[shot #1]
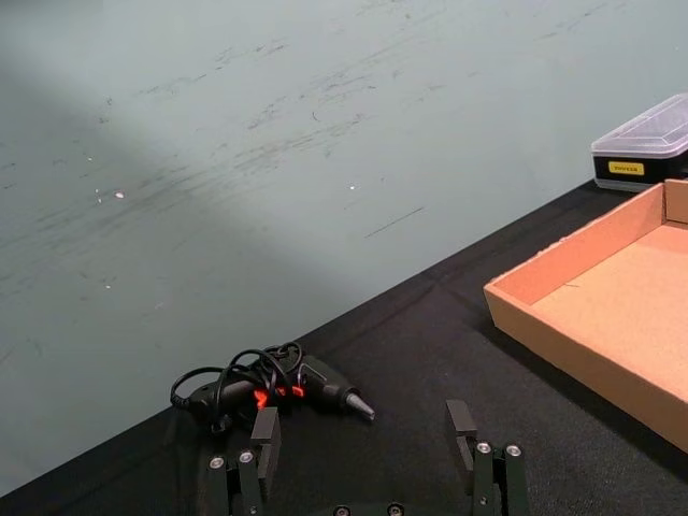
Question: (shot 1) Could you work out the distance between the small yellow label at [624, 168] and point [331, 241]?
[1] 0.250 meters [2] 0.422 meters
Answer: [2]

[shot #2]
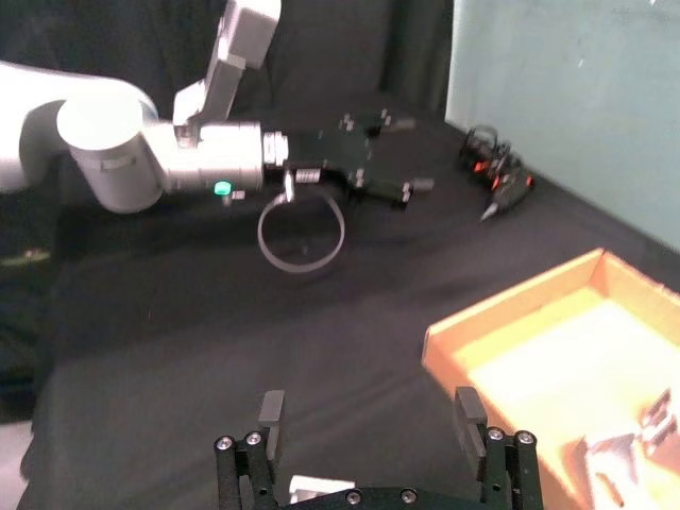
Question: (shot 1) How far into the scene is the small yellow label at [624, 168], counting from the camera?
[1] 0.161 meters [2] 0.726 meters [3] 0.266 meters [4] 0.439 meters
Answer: [4]

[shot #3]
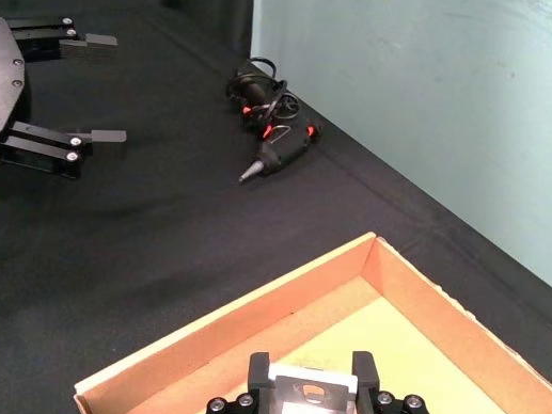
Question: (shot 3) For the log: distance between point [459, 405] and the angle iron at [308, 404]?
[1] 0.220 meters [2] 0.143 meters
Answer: [2]

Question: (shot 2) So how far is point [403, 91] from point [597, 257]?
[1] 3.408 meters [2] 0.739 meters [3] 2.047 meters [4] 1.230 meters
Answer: [2]

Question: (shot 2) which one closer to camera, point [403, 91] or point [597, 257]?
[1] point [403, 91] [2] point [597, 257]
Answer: [2]

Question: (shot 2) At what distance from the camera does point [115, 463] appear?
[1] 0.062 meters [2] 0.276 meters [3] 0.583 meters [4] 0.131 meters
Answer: [2]

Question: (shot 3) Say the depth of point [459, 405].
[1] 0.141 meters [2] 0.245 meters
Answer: [2]

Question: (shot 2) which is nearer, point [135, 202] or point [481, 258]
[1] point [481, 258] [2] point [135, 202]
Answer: [2]

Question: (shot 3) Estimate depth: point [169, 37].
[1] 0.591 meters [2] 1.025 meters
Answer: [1]

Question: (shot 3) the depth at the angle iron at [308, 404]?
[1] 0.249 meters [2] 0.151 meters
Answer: [2]

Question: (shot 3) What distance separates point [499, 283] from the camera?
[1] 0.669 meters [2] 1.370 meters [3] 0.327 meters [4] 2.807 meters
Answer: [3]

